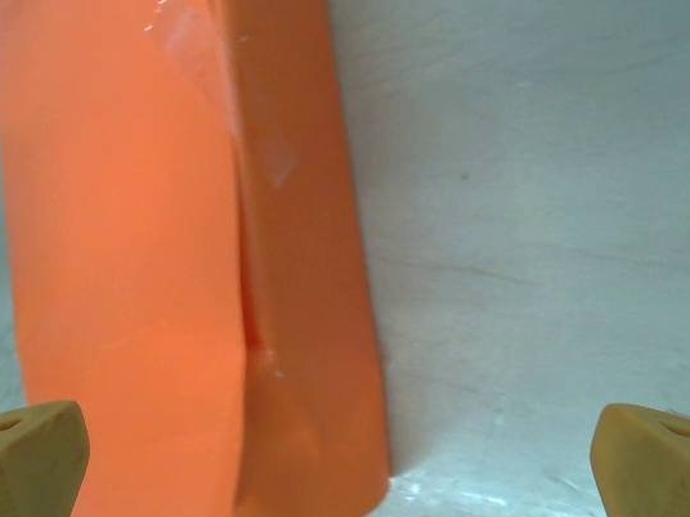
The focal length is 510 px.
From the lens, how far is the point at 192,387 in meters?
0.156

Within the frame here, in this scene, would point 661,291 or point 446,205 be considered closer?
point 661,291

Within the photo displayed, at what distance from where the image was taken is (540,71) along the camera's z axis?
0.174 m

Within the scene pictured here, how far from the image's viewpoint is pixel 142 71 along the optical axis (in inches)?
6.75

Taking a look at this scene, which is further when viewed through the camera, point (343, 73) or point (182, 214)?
point (343, 73)

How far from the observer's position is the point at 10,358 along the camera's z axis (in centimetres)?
36.8

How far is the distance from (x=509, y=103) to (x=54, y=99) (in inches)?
7.01

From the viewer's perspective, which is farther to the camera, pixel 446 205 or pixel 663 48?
pixel 446 205

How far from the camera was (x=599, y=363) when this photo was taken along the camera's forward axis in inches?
6.65

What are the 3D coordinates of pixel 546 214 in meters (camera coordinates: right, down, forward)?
(0.070, -0.015, 0.175)

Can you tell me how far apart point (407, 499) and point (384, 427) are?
30 millimetres

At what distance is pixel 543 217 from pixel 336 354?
3.44 inches

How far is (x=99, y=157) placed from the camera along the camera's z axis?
184 millimetres

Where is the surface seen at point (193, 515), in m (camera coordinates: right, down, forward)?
(-0.044, 0.075, 0.149)

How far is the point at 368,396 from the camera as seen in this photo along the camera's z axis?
0.200 metres

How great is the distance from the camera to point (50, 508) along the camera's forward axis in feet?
0.281

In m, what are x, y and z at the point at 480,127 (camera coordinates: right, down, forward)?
(0.050, -0.048, 0.186)

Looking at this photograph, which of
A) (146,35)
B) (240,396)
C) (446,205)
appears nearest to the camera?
(240,396)

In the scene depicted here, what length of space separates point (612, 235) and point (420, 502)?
12.5 centimetres

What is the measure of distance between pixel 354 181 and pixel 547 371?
104mm

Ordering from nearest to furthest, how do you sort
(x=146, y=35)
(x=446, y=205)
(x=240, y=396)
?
(x=240, y=396), (x=146, y=35), (x=446, y=205)

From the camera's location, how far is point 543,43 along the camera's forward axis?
0.568 ft
